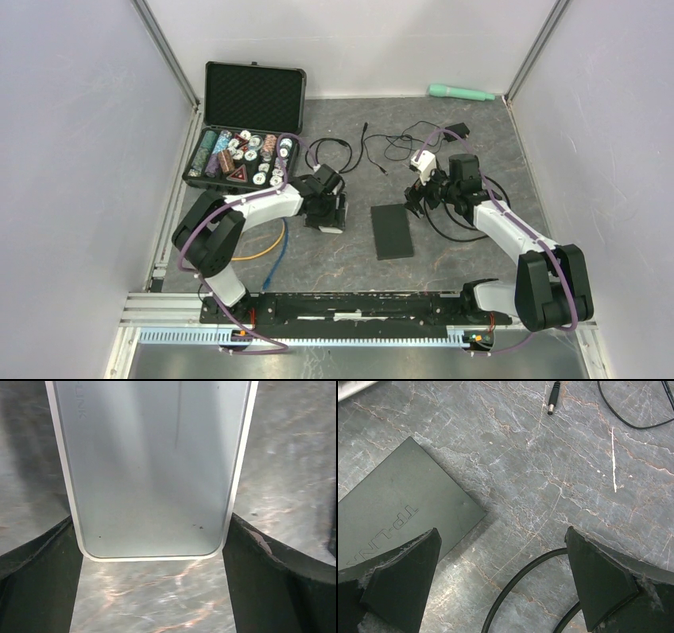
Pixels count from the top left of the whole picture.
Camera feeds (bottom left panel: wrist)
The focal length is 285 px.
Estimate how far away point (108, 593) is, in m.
0.191
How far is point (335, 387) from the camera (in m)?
0.144
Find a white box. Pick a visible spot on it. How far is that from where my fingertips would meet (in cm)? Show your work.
Where the fingertips would meet: at (152, 518), depth ≈ 14.9 cm
White box: at (152, 436), depth ≈ 10.4 cm
Forward = object depth − fingertip depth = 10.4 − 14.9 = -4.5 cm
Right of the fingertips ≈ 0.1 cm
Down from the fingertips ≈ -3.6 cm
Straight-line distance = √(forward² + right² + down²) = √((-4.5)² + 0.1² + (-3.6)²) = 5.8 cm
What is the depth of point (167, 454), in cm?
10.8
